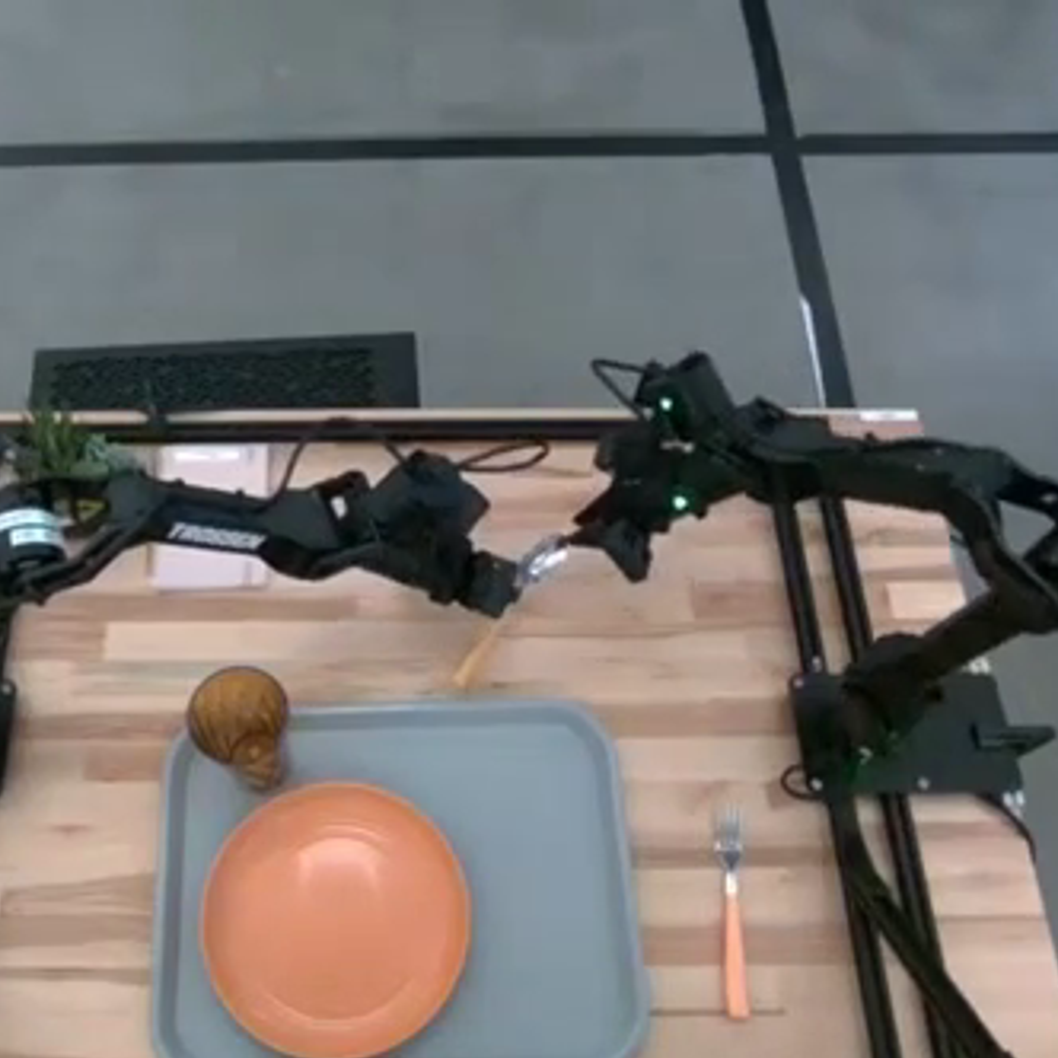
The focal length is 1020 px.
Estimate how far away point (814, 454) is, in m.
0.825
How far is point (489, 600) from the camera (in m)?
0.926
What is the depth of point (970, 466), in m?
0.710
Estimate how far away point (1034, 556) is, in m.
0.679
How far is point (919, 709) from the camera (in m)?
0.948
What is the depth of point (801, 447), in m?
0.837
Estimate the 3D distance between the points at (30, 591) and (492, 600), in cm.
40.0
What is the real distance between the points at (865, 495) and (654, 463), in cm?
21.9
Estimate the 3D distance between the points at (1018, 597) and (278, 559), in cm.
55.7
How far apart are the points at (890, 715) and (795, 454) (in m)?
0.262
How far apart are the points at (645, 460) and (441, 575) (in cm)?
22.2
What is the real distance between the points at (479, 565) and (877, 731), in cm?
39.1
